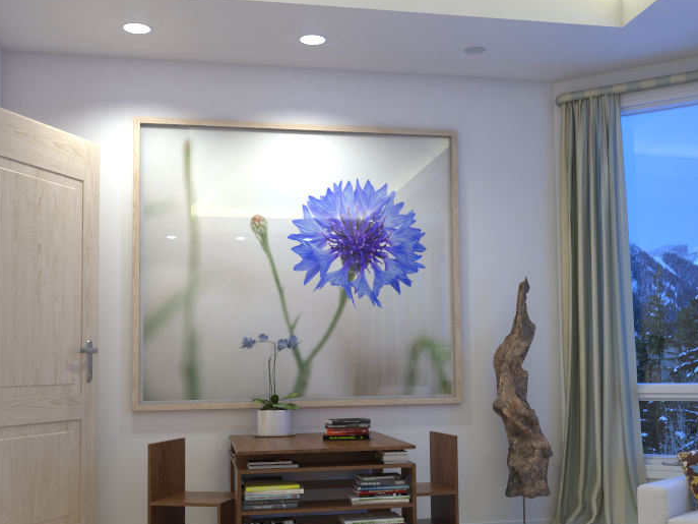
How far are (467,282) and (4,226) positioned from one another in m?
2.31

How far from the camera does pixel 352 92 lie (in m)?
4.83

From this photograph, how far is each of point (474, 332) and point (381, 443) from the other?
3.70 ft

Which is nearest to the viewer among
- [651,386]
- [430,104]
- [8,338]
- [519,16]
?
[8,338]

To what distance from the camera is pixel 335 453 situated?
153 inches

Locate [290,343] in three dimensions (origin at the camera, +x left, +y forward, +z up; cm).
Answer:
(29, 441, -40)

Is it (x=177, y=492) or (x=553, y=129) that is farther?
(x=553, y=129)

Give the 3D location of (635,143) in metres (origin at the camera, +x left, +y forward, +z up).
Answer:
(-1.55, 4.82, 0.64)

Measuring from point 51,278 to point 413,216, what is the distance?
1.84m

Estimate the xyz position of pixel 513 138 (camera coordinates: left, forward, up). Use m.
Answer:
(-0.91, 4.95, 0.68)

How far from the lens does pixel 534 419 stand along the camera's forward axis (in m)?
4.50

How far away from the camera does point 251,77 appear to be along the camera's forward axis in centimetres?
474

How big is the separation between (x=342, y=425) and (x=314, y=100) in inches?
69.1

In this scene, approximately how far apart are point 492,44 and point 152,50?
1.67 m

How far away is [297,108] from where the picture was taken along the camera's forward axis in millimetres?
4766

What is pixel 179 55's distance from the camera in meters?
4.61

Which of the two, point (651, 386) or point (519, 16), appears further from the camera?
point (651, 386)

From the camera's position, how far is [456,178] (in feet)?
15.9

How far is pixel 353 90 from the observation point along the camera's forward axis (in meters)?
4.83

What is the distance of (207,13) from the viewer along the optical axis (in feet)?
13.4

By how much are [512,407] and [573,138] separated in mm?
1521

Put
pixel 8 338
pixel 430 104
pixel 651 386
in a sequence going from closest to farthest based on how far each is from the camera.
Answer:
pixel 8 338 → pixel 651 386 → pixel 430 104

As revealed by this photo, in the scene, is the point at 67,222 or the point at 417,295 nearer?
the point at 67,222
